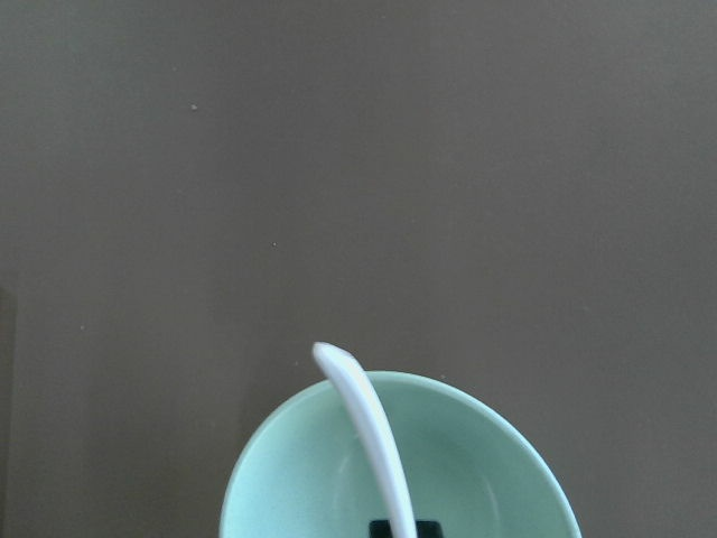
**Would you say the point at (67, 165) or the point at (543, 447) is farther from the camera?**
The point at (67, 165).

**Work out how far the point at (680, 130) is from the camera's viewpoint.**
Around 22.7 centimetres.

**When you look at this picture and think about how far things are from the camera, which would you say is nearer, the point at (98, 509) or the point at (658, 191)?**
The point at (658, 191).

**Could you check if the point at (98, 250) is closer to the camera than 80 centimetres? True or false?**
True.

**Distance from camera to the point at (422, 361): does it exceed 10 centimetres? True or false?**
True.

